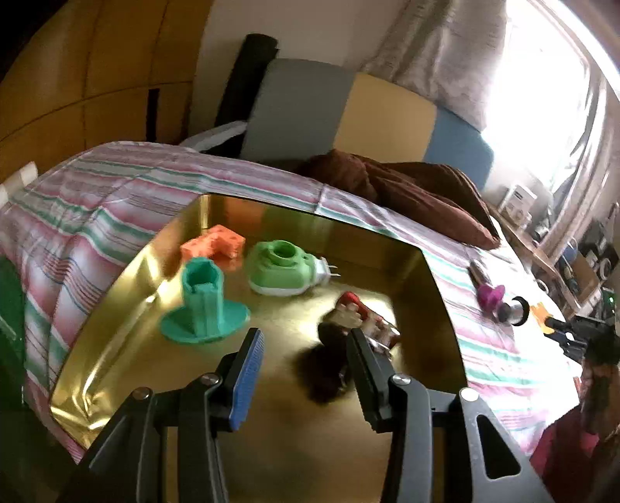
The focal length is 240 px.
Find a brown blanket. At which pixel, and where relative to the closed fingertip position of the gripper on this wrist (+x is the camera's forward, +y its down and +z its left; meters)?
[407,190], offset (0.340, -0.211, -0.225)

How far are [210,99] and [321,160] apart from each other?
1.067 meters

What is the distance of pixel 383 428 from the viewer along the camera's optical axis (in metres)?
0.064

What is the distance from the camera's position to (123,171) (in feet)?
1.153

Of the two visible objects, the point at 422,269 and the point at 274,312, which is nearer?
the point at 274,312

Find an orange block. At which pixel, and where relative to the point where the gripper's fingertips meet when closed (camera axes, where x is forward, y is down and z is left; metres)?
[215, 244], offset (0.112, -0.063, 0.096)

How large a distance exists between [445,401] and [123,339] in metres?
0.217

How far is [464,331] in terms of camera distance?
0.883 feet

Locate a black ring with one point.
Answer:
[519, 310]

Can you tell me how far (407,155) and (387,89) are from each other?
0.305 metres

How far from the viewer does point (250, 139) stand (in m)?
0.892

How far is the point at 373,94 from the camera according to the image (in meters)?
0.747

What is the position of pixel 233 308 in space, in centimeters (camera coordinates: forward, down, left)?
(19.3, 3.2, 6.0)

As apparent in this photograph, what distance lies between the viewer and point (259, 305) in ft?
0.710

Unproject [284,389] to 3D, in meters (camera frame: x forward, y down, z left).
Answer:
(0.166, 0.091, 0.016)

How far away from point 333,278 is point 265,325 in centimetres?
10.0

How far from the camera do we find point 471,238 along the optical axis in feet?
1.520

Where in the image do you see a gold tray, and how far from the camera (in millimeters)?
(407, 248), 270 millimeters

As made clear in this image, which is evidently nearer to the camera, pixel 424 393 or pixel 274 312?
pixel 424 393

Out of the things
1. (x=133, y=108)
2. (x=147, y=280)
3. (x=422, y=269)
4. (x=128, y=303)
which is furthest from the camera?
(x=133, y=108)

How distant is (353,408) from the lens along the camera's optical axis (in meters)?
0.166
